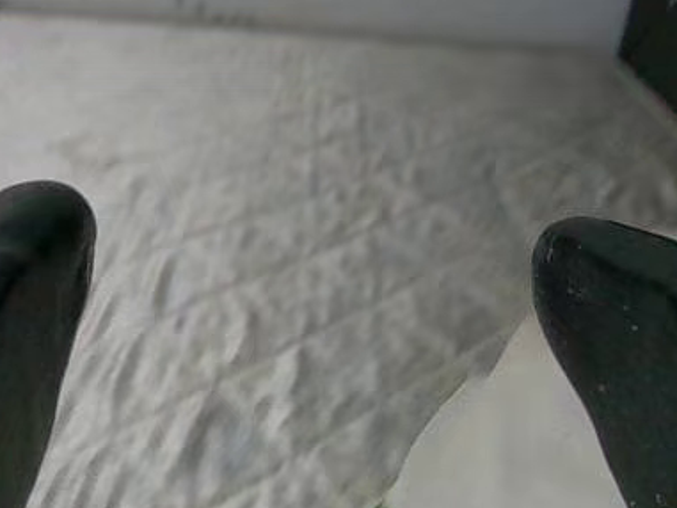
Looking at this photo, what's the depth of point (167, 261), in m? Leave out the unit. 0.735
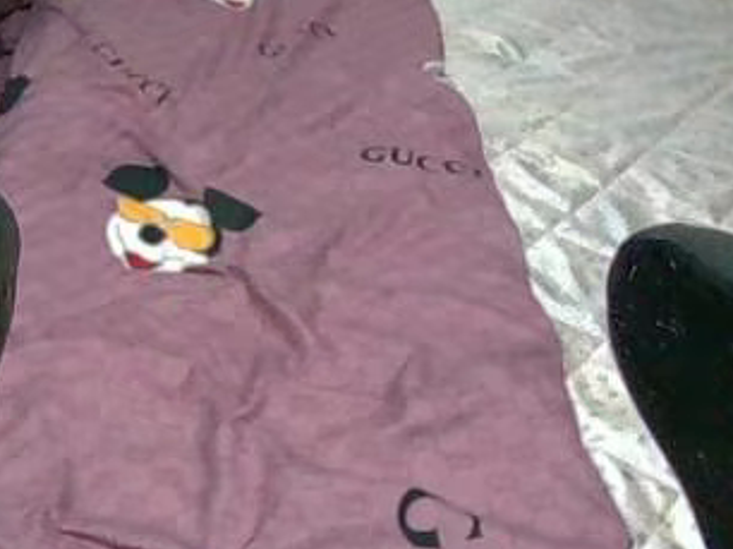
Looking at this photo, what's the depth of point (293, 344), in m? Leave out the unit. 0.610
